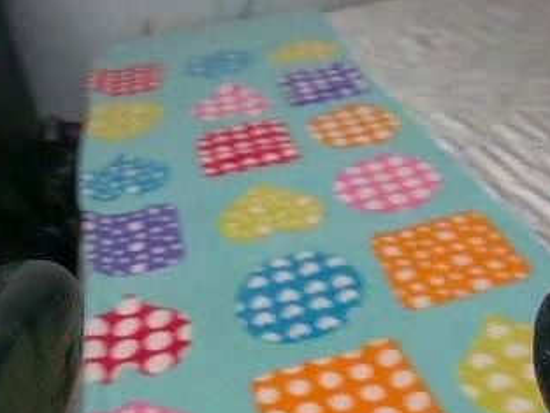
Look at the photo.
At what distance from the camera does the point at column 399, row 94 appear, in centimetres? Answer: 107.1
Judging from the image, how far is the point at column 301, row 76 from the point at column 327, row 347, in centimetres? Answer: 64.0
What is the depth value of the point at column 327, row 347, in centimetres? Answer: 62.1
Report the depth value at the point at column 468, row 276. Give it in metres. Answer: 0.682
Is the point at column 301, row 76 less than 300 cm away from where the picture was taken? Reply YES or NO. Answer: YES.
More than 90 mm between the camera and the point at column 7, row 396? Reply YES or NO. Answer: NO.
